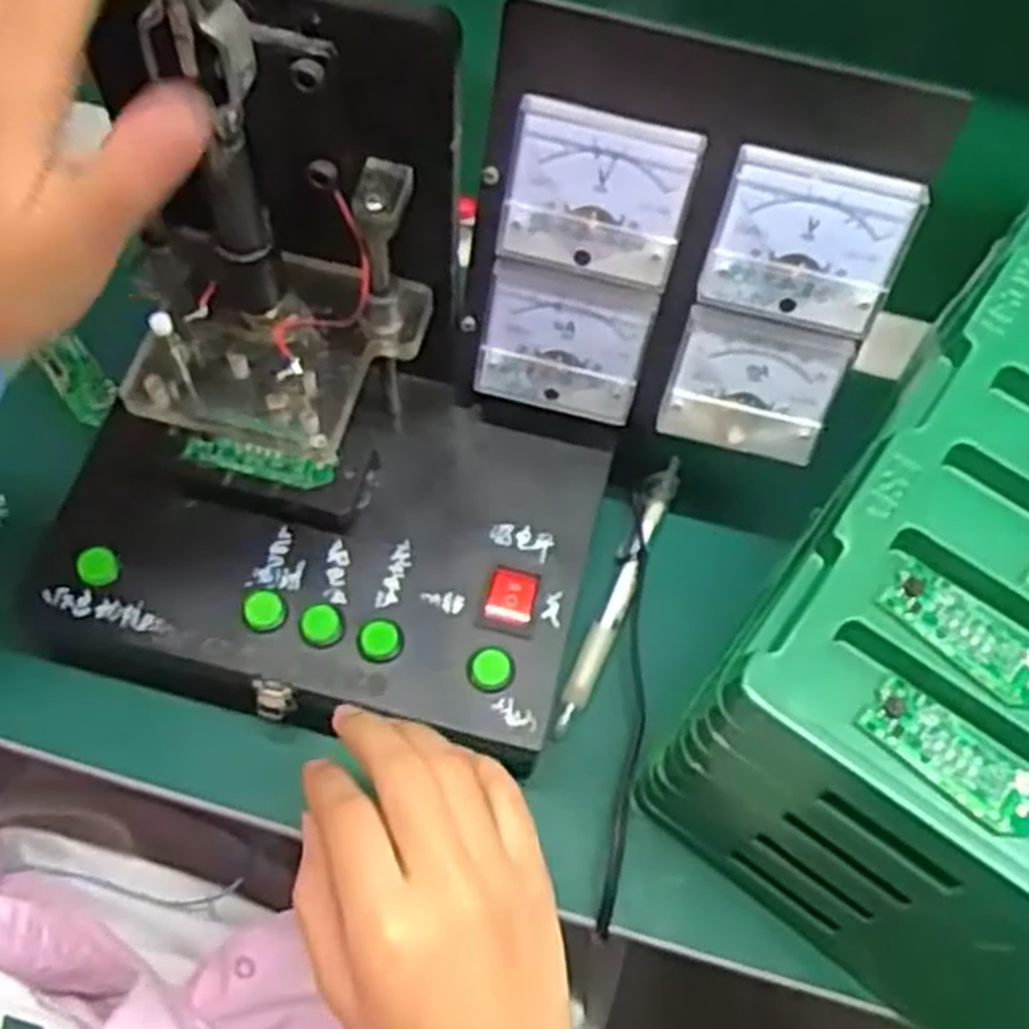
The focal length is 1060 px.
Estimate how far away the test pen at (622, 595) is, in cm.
48.6
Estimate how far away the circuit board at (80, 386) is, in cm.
51.6
